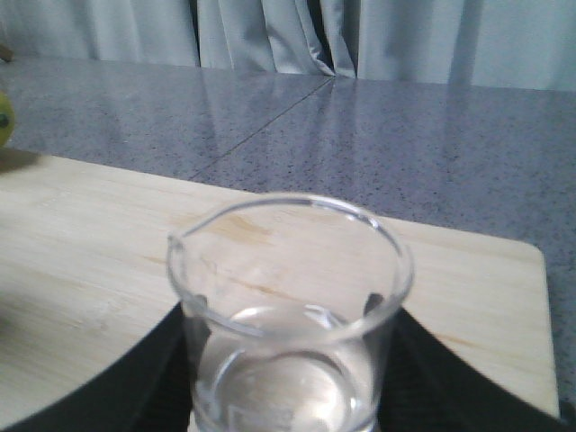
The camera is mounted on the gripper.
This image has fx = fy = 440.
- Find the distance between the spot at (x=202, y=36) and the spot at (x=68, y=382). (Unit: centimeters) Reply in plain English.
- Around 55.8 centimetres, point to point.
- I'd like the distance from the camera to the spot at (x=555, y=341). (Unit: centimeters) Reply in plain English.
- About 16.8 centimetres.
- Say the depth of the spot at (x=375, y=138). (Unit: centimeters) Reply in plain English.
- Approximately 36.5 centimetres.
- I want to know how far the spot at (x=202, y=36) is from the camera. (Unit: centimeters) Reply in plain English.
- Roughly 61.1 centimetres.
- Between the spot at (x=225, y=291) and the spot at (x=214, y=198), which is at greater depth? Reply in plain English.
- The farther one is the spot at (x=214, y=198).
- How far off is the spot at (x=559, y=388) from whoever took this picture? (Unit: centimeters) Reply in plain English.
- The depth is 15.0 centimetres.
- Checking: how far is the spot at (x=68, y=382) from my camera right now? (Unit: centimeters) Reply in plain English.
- Estimated at 13.7 centimetres.
